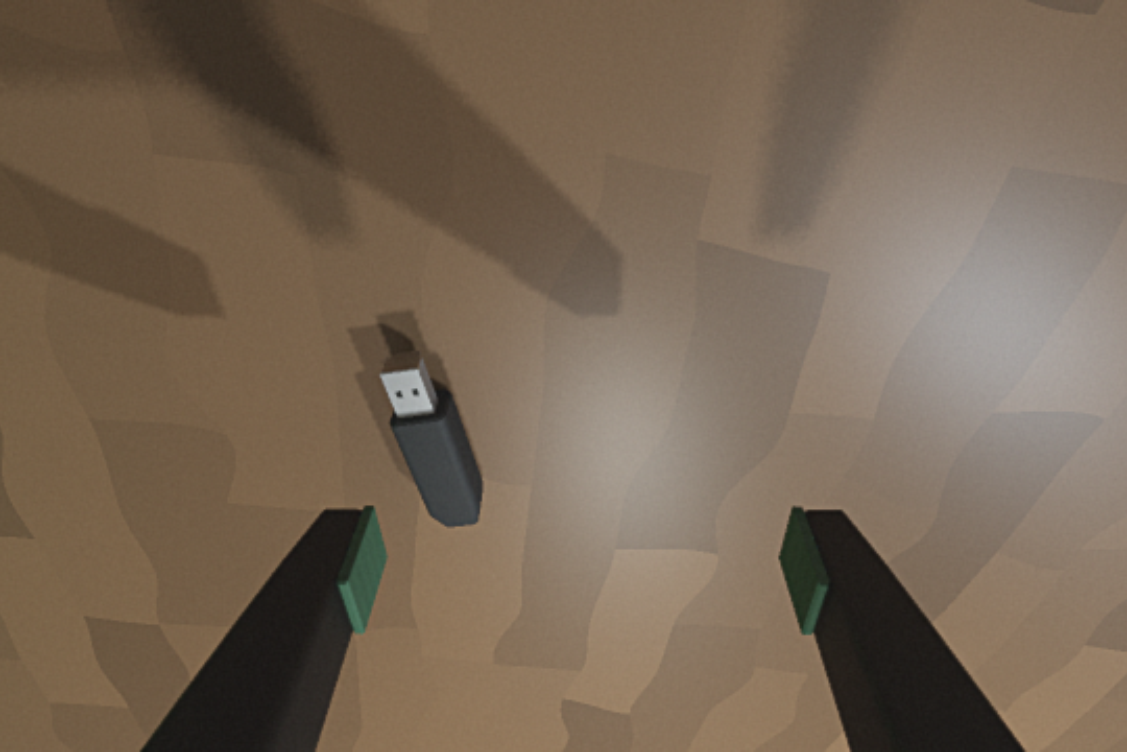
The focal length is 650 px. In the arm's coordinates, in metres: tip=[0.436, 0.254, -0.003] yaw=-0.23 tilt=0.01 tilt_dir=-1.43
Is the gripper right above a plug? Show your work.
Plug: pixel (433, 441)
Where the gripper would land: (582, 387)
Gap right in the picture ≈ -0.032 m
Gap up in the picture ≈ -0.007 m
Picture right, in the arm's axes = (cos(yaw), sin(yaw)) = (cos(-0.23), sin(-0.23)) = (0.974, -0.228)
Picture up, in the arm's axes = (-sin(yaw), cos(yaw)) = (0.228, 0.974)
Move = gap right · picture right + gap up · picture up = -0.032 · (0.974, -0.228) + (-0.007) · (0.228, 0.974) = (-0.033, 0.000) m
Target = tip + move = (0.436, 0.254) + (-0.033, 0.000) = (0.403, 0.254) m
Distance to move = √((-0.033)² + 0.000²) = 0.033 m
Lined up (within 0.02 m)? 0.033 ≥ 0.02, so no
